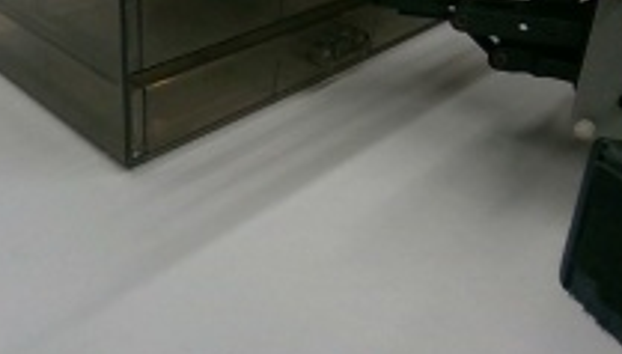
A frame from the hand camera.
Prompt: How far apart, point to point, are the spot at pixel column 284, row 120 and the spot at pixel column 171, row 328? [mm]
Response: My estimate is 124mm.

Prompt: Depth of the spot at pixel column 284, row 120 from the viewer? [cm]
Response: I'd say 28.2cm.

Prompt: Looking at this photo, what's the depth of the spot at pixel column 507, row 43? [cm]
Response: I'd estimate 27.7cm.

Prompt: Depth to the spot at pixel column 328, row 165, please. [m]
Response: Depth: 0.260m.

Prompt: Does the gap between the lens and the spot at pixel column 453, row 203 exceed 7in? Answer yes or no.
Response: Yes

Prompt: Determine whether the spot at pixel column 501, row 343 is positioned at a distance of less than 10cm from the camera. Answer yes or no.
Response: No

